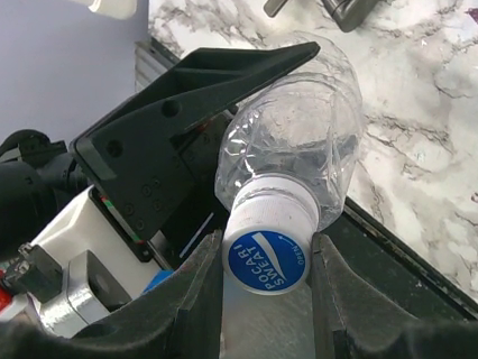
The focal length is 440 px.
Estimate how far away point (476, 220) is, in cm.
36.0
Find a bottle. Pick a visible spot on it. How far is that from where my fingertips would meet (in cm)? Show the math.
Where the fingertips would meet: pixel (273, 242), depth ≈ 14.9 cm
Bottle: pixel (291, 141), depth ≈ 17.0 cm
Ahead = object depth - fingertip depth = 17.0 - 14.9 = 2.1 cm
Right of the fingertips ≈ 0.6 cm
Down from the fingertips ≈ -3.6 cm
Distance = sqrt(ahead^2 + right^2 + down^2) = sqrt(2.1^2 + 0.6^2 + (-3.6)^2) = 4.2 cm
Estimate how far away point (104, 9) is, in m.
0.491
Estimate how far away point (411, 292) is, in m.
0.434
